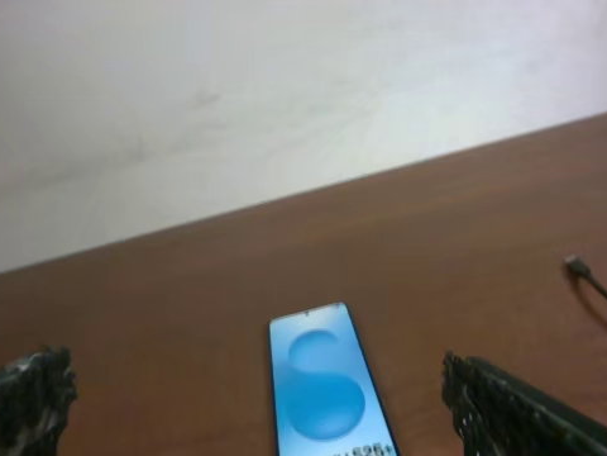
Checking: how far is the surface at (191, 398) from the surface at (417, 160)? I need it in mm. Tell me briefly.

The straight-line distance between the surface at (191, 398) and the surface at (417, 160) is 478 mm.

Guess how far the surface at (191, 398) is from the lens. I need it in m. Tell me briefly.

In camera coordinates, the surface at (191, 398) has a depth of 0.33 m.

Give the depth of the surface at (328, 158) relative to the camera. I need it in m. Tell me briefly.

The distance from the camera to the surface at (328, 158) is 0.62 m.

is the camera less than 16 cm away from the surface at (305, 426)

No

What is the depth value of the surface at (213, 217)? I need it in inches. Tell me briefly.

The surface at (213, 217) lies at roughly 25 in from the camera.

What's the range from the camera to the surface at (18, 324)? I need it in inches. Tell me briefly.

The surface at (18, 324) has a depth from the camera of 19 in.

